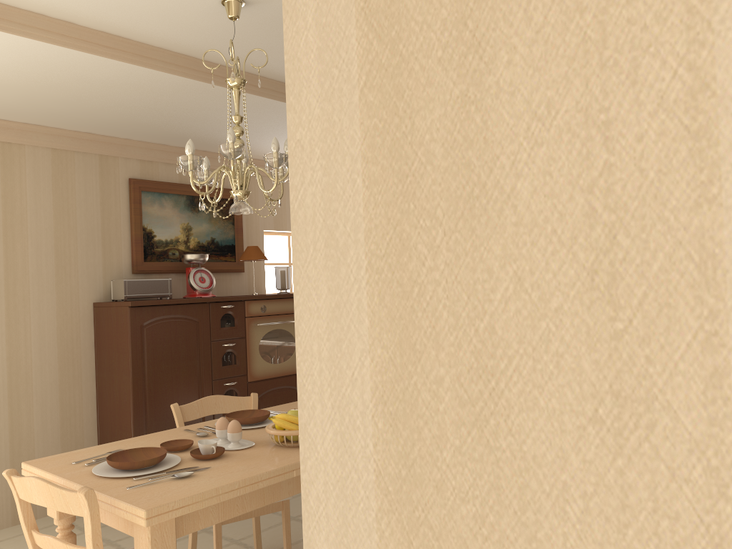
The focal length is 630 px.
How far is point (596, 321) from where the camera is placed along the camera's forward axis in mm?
227

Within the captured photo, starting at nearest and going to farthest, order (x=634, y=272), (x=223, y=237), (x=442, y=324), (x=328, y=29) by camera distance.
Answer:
(x=634, y=272), (x=442, y=324), (x=328, y=29), (x=223, y=237)

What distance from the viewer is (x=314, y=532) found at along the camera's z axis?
1.06ft

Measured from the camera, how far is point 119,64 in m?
3.05

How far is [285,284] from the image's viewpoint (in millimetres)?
5057

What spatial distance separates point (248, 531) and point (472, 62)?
381 centimetres

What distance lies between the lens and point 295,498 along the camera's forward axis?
4.19 m

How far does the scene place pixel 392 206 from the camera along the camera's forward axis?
29 cm

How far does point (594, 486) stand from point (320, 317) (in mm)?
150

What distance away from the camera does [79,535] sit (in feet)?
12.2

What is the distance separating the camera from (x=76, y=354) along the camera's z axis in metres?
4.22

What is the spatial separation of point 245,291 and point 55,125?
6.29ft

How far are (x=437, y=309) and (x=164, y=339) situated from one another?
4161 millimetres

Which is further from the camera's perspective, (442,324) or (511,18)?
(442,324)

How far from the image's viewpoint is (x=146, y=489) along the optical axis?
200 centimetres

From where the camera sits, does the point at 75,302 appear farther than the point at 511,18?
Yes

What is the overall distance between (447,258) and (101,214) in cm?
454

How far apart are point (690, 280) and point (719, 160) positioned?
39 mm

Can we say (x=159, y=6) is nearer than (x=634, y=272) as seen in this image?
No

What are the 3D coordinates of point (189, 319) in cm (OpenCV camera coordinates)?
(-121, 31, 434)

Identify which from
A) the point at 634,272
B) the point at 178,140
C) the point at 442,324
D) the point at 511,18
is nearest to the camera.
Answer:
the point at 634,272

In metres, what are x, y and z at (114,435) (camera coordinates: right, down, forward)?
(-1.64, 1.05, 4.15)

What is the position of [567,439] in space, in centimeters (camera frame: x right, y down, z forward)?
(7, 6, 23)
